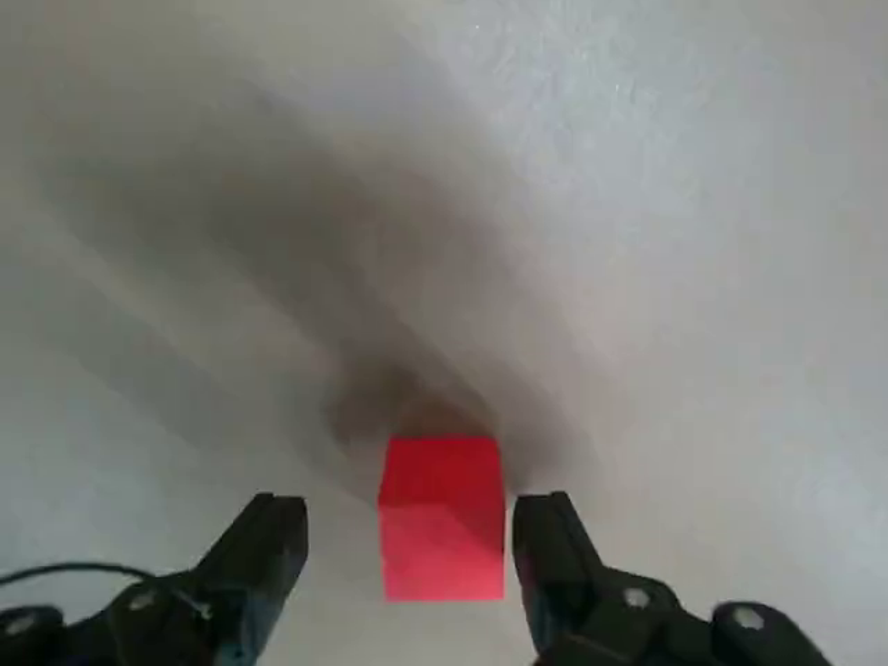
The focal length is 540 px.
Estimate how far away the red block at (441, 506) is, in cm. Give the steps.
Actual size ≈ 4.7 cm
Edge pixels: (441, 437), (441, 600)
Size in the image = 600 - 437 = 163 px
Distance from the camera = focal length * actual size / size in the image = 540 * 4.7 / 163 = 15.6 cm
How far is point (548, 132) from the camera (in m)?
0.142
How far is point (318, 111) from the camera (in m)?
0.139
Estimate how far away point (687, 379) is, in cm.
16.8
